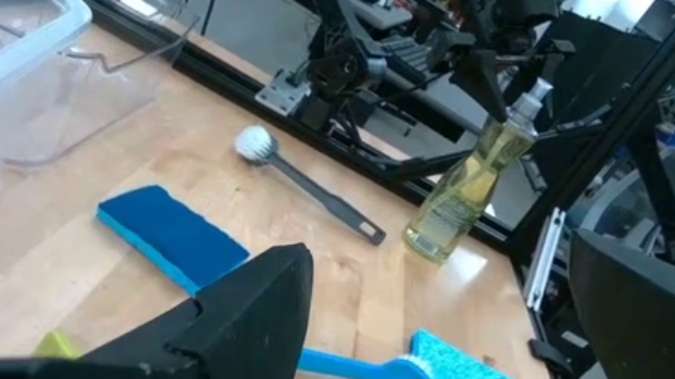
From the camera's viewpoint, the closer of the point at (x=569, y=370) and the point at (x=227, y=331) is the point at (x=227, y=331).
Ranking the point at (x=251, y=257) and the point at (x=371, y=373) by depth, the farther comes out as the point at (x=251, y=257).
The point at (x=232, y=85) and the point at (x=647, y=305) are 655 millimeters apart.
